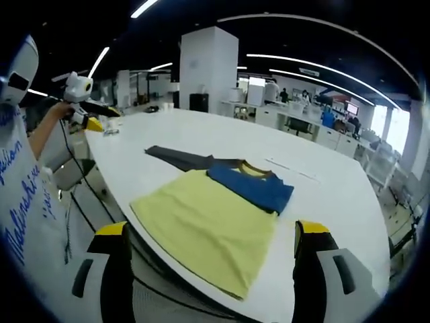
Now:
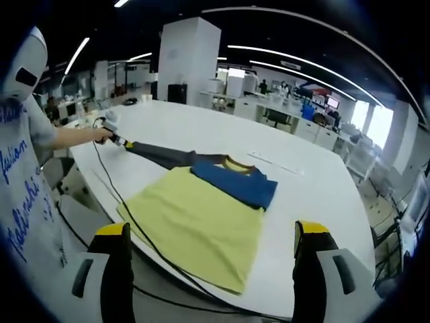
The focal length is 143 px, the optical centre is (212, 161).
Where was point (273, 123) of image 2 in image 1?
[294, 132]
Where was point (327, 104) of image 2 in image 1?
[347, 111]
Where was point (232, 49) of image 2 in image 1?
[251, 58]
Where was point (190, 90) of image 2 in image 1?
[211, 99]
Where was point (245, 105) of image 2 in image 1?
[266, 114]
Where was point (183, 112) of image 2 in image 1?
[203, 119]
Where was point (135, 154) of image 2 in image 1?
[153, 157]
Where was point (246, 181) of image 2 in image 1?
[261, 185]
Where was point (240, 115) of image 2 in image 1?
[261, 123]
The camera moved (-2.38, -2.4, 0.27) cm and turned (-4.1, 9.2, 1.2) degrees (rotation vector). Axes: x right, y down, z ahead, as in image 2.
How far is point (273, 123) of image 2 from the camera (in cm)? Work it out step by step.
In image 1: (294, 132)
Lens distortion: too large to triangulate
Depth ~ 317.3 cm
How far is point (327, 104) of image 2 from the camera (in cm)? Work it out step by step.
In image 1: (347, 111)
Lens distortion: too large to triangulate
Depth ~ 342.5 cm
